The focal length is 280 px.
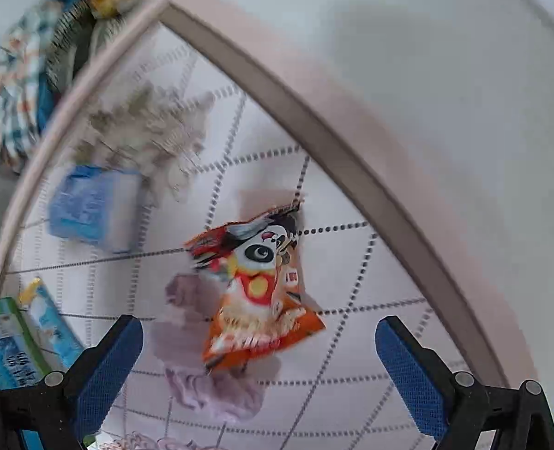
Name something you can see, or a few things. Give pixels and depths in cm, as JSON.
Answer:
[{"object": "orange snack bag", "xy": [255, 292], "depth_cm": 15.9}, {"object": "table", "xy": [352, 210], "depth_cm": 18.4}]

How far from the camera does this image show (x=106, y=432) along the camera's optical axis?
9.77 inches

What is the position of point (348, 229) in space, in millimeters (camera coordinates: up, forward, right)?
(-3, 185, 47)

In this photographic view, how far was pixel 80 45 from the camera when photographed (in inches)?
20.09

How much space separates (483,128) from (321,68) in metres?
0.13

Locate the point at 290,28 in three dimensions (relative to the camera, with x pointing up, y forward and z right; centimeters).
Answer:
(15.5, 18.6, 1.3)

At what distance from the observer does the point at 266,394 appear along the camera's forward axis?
20.0 centimetres

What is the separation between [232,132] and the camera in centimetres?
19.8

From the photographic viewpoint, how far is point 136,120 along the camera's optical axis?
21.5 centimetres

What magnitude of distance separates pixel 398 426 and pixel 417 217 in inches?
6.77

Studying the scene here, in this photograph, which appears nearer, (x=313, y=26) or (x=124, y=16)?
(x=313, y=26)

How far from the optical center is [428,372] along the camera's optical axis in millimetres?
69

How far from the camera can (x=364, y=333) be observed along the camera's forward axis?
0.604ft

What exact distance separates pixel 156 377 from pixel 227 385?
0.10m

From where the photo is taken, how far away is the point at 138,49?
0.702 feet

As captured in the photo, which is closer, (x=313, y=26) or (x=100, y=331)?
(x=313, y=26)

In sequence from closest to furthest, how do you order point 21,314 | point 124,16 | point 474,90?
point 474,90 → point 21,314 → point 124,16

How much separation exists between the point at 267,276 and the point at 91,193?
5.96 inches
